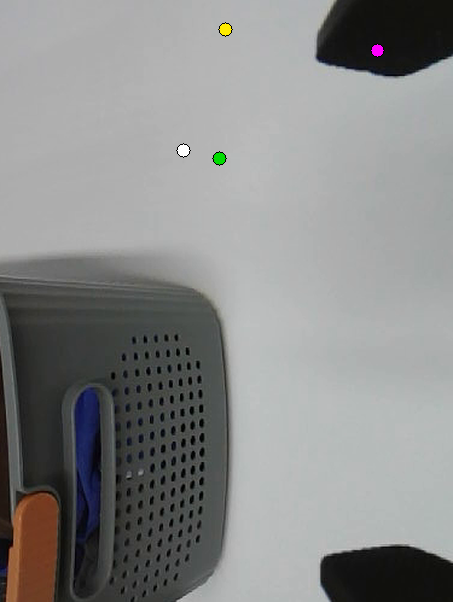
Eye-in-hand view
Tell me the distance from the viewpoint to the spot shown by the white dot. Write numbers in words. forty-eight centimetres
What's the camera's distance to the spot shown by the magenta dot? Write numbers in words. eleven centimetres
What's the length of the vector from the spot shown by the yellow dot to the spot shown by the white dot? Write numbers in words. nine centimetres
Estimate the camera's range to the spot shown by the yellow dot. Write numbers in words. forty-five centimetres
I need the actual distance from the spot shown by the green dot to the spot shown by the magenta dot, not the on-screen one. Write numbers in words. thirty-five centimetres
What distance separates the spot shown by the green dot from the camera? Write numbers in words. forty-six centimetres
